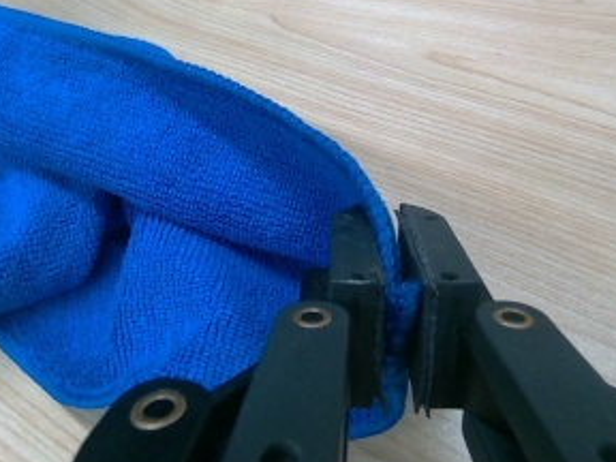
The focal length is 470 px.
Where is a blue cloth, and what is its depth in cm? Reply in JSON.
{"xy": [118, 238], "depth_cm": 16.8}
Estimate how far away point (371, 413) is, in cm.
10.1
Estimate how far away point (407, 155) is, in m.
0.176
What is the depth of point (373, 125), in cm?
18.8
